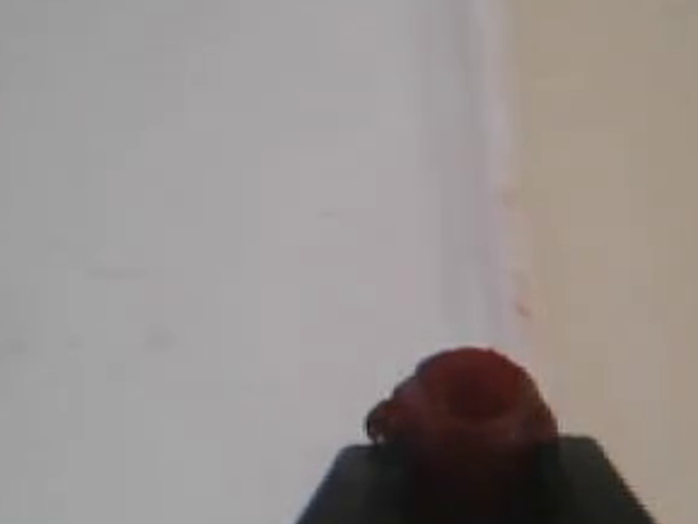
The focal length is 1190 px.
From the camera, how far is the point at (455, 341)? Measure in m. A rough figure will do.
0.26m.
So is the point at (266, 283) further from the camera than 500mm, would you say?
No.
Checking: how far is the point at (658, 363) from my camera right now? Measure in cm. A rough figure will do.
30cm.
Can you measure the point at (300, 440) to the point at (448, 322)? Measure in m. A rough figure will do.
0.04m.
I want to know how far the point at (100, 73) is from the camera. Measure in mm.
211mm.
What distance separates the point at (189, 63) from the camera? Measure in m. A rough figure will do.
0.22m.
